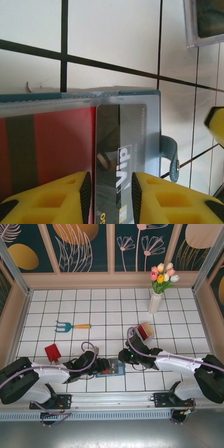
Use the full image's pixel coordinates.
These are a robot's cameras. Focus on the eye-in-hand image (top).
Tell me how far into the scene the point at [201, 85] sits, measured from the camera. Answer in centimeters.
Around 25.7cm.
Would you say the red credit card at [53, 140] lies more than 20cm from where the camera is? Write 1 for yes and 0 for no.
0
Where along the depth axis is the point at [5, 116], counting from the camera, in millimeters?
Roughly 70mm.
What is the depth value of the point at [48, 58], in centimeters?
I'd say 9.1cm.
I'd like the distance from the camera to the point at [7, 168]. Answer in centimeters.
Around 7.1cm.
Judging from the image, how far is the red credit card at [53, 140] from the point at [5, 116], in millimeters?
Roughly 24mm in a straight line.
